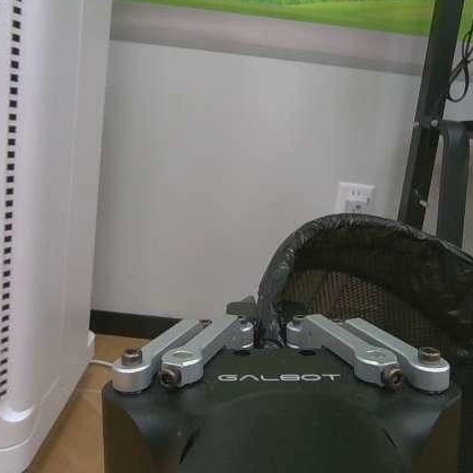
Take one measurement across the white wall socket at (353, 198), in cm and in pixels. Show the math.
Physical size ≈ 8.1 cm
Edge pixels: (337, 197), (371, 201)
Size in pixels = √((371 − 337)² + (201 − 197)²) = 34 px
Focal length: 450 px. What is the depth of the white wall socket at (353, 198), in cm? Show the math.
Depth = focal length × physical size / size in pixels = 450 × 8.1 / 34 = 107.2 cm
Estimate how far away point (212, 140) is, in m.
1.01
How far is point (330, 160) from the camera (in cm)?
102.4
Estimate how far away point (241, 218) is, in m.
1.04
